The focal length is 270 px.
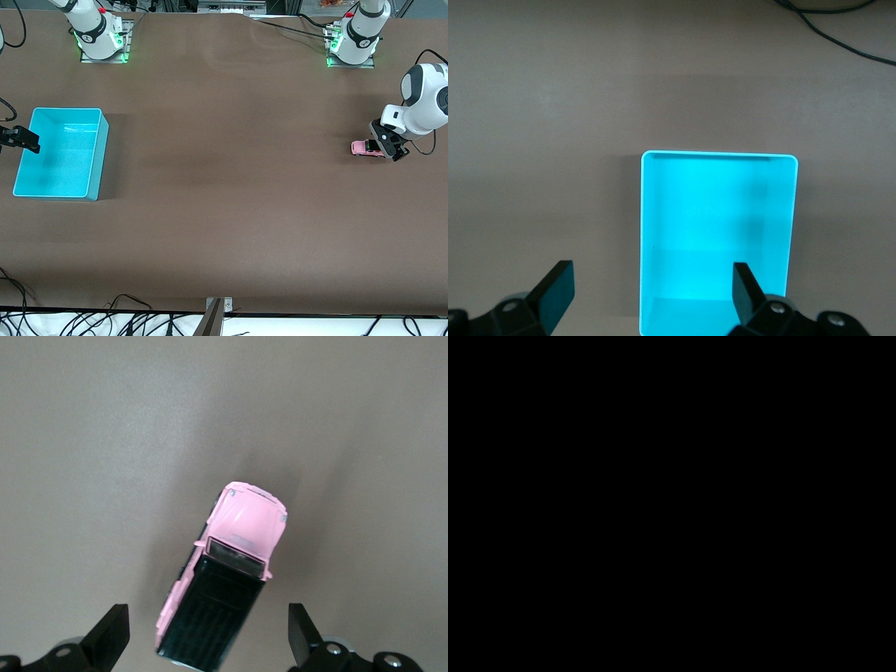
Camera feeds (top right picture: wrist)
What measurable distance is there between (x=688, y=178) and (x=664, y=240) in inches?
5.24

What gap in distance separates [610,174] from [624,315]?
296mm

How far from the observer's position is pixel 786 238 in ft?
1.419

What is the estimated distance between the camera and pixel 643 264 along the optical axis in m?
0.432

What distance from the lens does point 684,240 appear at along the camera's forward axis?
534mm

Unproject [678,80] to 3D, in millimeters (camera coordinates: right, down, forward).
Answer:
(9, -163, 500)

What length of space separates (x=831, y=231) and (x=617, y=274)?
43.5 cm

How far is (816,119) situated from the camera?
505 millimetres

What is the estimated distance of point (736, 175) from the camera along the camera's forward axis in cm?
51.7

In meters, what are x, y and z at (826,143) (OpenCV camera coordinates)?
(0.289, -0.049, 0.510)

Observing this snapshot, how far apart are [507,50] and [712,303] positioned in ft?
2.049

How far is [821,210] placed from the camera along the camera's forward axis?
0.525 metres

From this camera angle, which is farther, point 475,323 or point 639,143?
point 639,143

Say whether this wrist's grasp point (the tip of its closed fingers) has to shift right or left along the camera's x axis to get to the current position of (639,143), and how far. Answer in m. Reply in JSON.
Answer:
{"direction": "left", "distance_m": 0.054}

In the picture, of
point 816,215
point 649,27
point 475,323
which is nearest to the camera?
point 475,323

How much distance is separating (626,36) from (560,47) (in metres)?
0.122

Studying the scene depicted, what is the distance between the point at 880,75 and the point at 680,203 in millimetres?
440

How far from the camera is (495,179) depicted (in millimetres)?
527

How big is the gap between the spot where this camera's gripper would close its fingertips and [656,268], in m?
0.403

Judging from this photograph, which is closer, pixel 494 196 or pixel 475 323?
pixel 475 323

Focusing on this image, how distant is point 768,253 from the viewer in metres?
0.511

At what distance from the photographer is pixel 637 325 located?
0.562m

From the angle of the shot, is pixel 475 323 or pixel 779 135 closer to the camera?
pixel 475 323

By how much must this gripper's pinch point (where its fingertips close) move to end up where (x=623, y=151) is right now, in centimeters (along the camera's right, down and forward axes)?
(-8.5, -9.3, 35.3)

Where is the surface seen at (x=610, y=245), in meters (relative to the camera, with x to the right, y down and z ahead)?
(-0.127, 0.152, 0.540)

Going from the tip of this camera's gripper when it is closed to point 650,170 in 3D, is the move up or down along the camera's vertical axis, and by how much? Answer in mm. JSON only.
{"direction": "up", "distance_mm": 57}

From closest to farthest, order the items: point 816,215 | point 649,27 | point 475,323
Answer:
1. point 475,323
2. point 649,27
3. point 816,215
